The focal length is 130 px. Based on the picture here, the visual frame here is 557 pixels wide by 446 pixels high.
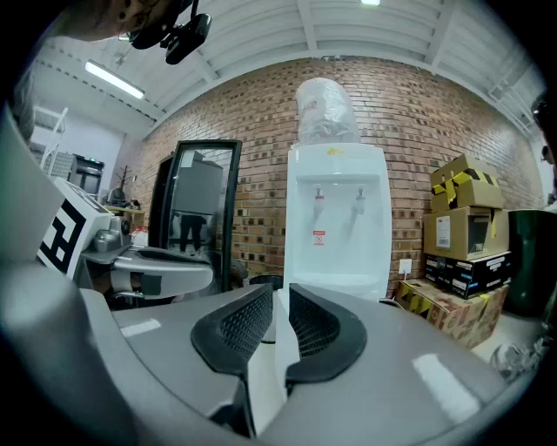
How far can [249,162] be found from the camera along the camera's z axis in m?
0.932

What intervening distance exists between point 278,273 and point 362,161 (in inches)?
28.96

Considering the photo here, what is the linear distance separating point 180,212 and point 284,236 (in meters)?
0.596

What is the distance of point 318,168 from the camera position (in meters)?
0.352

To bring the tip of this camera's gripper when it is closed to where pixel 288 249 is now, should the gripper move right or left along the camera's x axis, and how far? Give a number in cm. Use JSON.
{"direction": "right", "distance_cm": 3.0}

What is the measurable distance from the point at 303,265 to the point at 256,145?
3.092 feet

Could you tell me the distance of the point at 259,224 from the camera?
0.860m

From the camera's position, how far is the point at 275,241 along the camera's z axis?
81.8cm

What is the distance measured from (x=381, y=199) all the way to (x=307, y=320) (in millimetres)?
364

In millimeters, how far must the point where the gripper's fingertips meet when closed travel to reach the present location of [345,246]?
310

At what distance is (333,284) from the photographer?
0.300 meters

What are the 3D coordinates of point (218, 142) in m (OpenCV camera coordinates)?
(-0.329, -0.414, 0.606)

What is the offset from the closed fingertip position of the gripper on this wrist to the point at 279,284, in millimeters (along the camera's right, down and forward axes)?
(4, 326, 615)

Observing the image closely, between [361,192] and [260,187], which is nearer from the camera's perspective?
[361,192]

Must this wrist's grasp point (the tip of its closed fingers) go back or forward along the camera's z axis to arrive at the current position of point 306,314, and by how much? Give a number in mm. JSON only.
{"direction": "back", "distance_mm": 22}

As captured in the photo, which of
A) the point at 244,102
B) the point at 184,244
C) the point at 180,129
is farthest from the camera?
the point at 180,129

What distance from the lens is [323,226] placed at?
37.0 cm

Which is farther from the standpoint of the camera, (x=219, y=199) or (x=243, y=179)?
(x=243, y=179)

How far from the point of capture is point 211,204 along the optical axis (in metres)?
0.606

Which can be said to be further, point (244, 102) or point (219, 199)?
point (244, 102)

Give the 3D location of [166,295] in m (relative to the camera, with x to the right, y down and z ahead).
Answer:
(-0.106, 0.071, 0.089)

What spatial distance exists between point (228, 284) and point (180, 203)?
1.555ft

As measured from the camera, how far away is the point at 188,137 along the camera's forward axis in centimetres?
125.0

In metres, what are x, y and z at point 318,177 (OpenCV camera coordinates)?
(0.110, -0.122, 0.357)

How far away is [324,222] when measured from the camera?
37.1 cm

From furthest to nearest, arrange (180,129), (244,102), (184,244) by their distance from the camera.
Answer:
(180,129) → (244,102) → (184,244)

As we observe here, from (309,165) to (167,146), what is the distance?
2215mm
